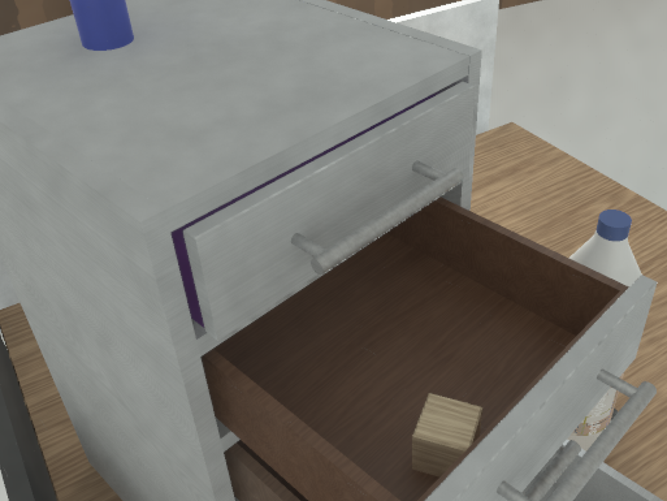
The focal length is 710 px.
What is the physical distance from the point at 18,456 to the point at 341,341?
37.4 centimetres

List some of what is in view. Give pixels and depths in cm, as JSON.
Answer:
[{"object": "cube", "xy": [444, 433], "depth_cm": 44.1}]

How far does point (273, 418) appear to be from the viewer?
0.433 metres

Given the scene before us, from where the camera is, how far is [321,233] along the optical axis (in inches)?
18.16

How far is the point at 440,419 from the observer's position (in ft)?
1.475

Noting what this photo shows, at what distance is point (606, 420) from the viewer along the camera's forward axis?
78.7cm

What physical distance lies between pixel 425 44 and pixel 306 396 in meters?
0.278

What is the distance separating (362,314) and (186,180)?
22.8 cm

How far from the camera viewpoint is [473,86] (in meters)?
0.516

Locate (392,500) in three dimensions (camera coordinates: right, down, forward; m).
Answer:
(0.031, 0.132, 0.379)

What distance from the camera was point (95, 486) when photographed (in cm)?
83.3

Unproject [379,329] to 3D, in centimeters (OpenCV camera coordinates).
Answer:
(3.7, 6.3, 56.7)

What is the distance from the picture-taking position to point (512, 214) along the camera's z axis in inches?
47.10

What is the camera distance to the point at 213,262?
0.403 meters
